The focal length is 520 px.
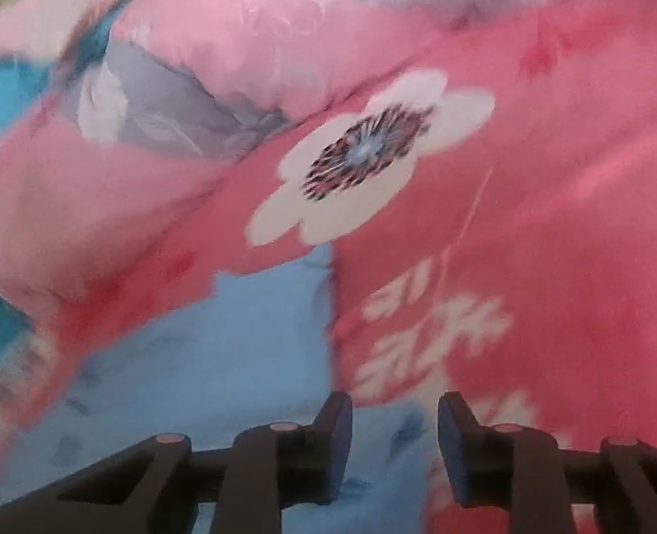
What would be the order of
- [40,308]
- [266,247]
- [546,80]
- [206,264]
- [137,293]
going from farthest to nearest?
[40,308] > [137,293] > [206,264] > [266,247] > [546,80]

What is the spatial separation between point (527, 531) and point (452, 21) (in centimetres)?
54.6

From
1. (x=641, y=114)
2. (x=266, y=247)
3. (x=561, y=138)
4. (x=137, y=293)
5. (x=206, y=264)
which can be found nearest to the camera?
(x=641, y=114)

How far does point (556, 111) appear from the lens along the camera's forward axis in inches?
12.29

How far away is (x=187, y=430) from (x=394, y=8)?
41.8 centimetres

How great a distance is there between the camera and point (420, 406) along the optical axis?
198 millimetres

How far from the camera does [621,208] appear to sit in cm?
20.7

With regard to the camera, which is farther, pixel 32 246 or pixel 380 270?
pixel 32 246

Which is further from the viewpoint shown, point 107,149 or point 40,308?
point 40,308

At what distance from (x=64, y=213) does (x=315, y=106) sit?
34.2cm

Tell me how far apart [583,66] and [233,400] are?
33.5cm

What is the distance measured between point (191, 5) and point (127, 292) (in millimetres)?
338

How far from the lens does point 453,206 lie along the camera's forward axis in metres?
0.299

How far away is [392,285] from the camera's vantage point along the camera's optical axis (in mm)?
267

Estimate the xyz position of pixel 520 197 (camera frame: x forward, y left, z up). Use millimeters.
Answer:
(262, -101, 38)

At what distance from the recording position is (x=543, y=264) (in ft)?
0.698

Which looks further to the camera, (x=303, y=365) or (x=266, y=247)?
(x=266, y=247)

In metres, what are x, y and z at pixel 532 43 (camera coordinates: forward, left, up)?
(0.420, -0.180, 0.207)

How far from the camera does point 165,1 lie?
53.3cm

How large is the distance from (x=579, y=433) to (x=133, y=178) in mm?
571

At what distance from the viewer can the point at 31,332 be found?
76.0 cm

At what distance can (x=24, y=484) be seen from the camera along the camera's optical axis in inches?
15.62

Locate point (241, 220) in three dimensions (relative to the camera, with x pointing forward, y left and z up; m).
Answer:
(0.521, 0.088, 0.046)
